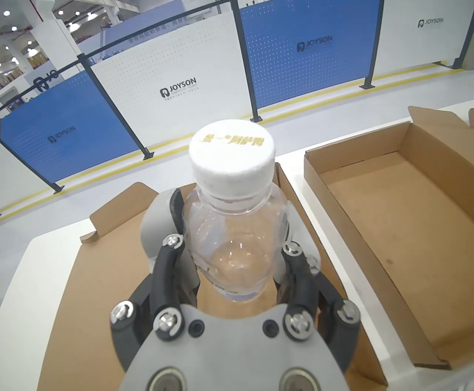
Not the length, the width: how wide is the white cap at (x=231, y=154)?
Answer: 36mm
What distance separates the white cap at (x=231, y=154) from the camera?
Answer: 76mm
